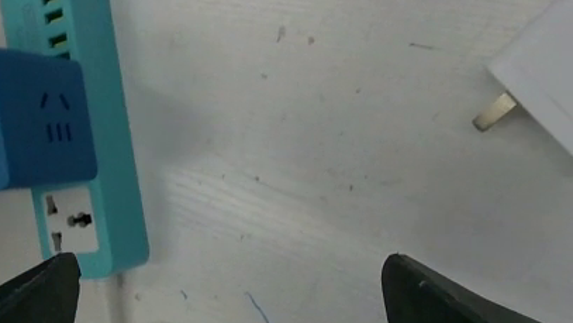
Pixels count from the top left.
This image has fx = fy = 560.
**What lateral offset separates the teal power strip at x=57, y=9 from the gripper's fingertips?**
It comes to 0.087 m to the left.

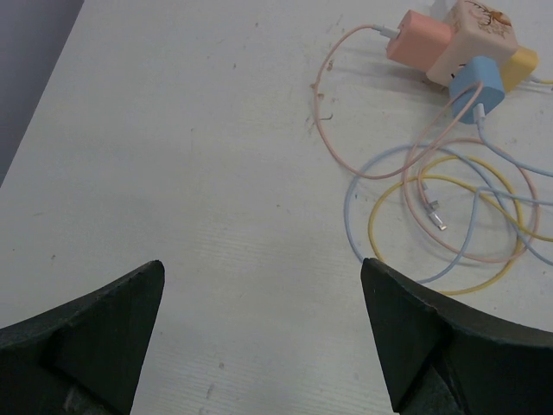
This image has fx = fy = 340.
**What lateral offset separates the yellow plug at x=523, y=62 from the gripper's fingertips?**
It comes to 0.245 m to the right.

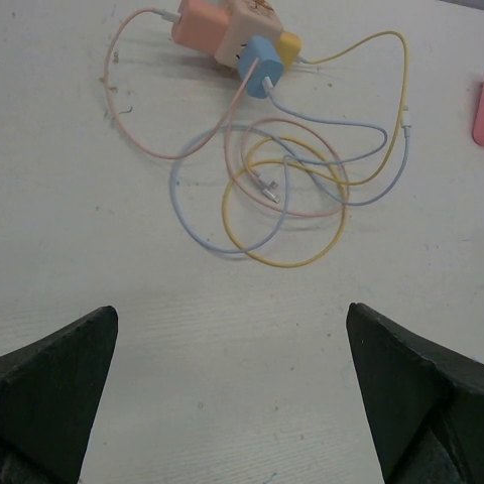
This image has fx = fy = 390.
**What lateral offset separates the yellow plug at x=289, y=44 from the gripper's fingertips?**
It comes to 0.050 m to the right.

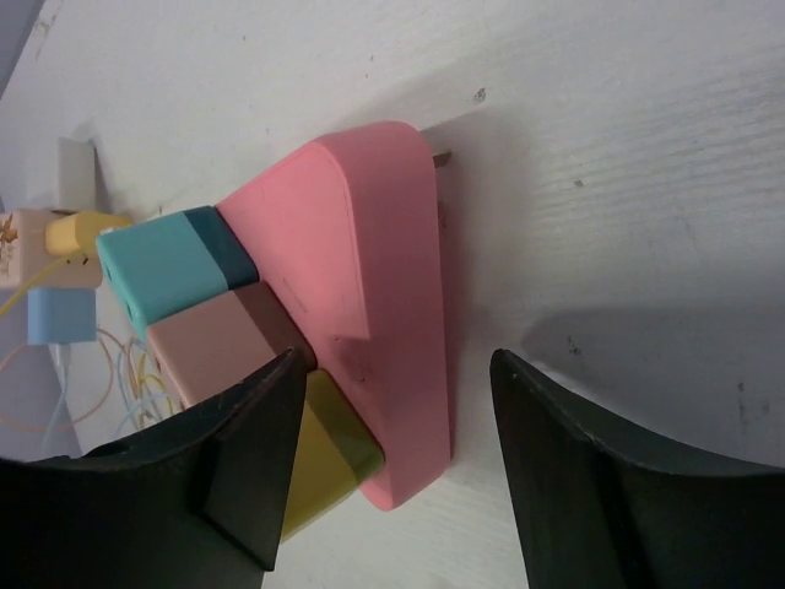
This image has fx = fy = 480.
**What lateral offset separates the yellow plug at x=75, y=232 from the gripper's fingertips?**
It comes to 0.221 m to the left.

